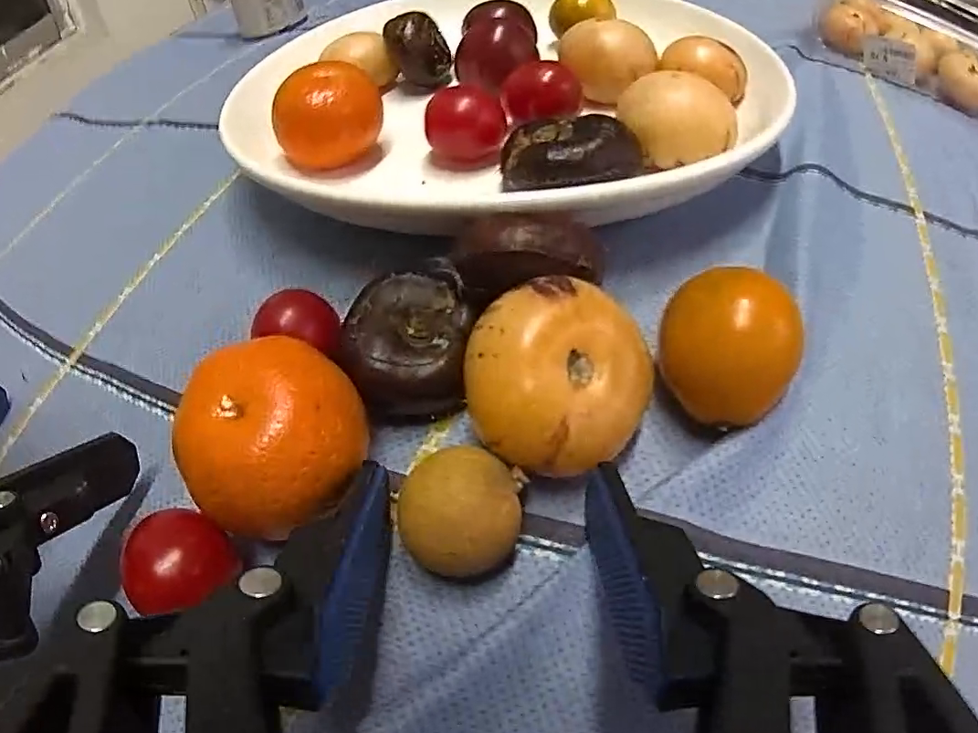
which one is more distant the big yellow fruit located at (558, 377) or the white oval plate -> the white oval plate
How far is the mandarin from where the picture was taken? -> 0.107 m
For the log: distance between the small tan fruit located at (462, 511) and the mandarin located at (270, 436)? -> 0.042 m
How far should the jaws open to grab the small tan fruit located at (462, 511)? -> 0.026 m
